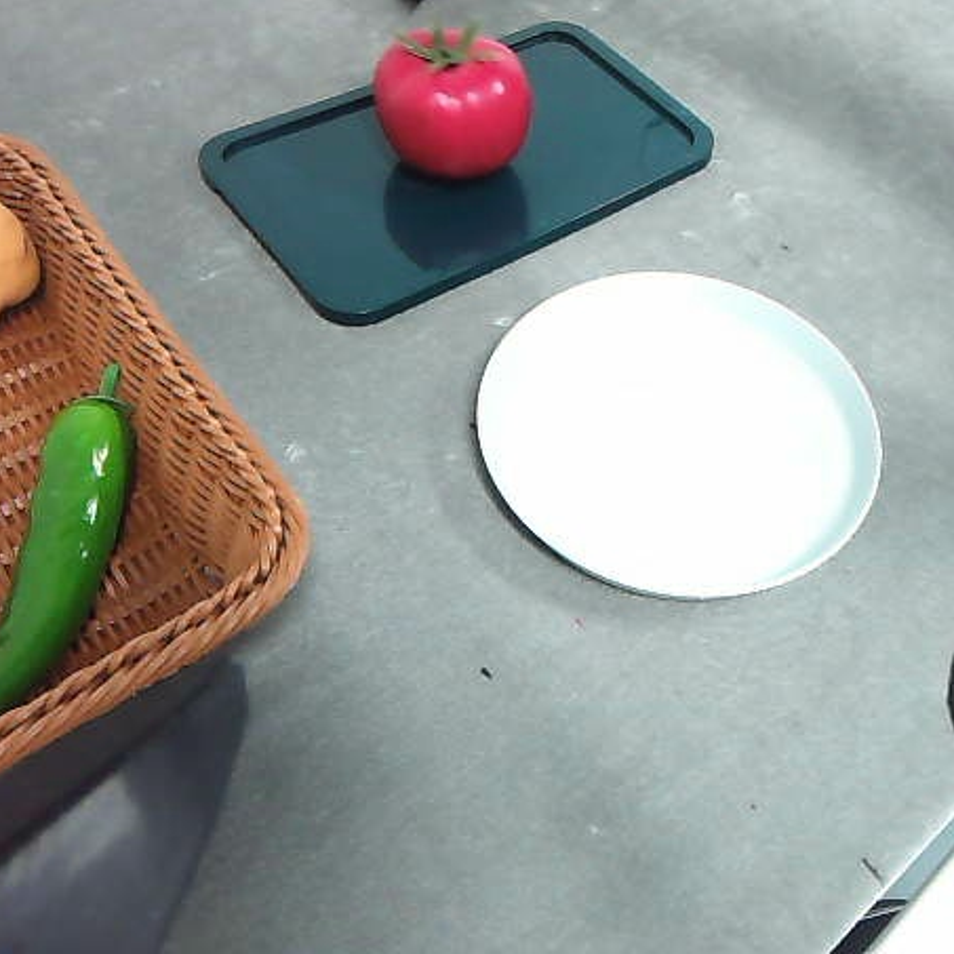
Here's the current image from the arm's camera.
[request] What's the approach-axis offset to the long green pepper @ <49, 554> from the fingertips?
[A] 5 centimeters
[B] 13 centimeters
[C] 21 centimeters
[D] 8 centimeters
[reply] C
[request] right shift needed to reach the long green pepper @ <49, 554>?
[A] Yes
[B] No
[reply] B
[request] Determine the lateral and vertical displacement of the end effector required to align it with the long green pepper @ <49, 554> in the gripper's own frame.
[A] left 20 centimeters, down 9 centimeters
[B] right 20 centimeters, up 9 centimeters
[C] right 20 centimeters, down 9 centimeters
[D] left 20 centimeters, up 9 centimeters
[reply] A
